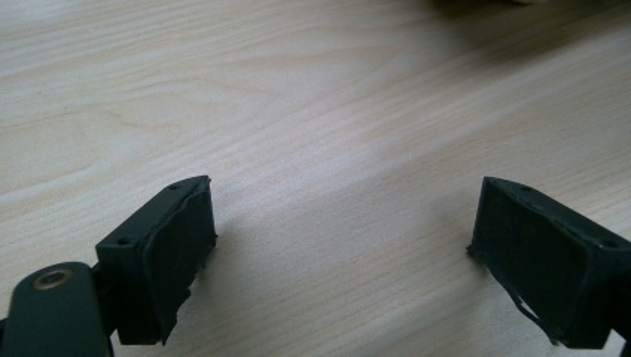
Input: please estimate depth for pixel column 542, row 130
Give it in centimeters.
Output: 12.4
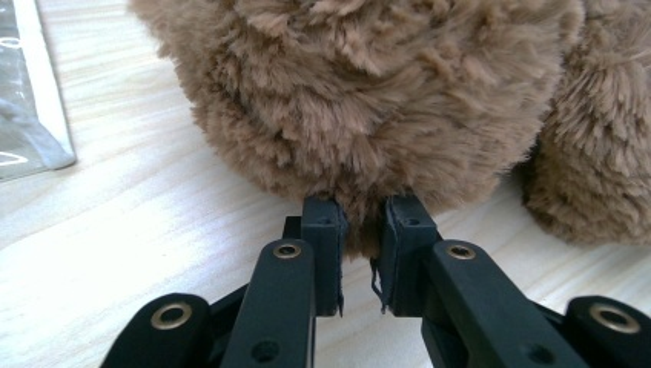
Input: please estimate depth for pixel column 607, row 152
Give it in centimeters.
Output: 13.5
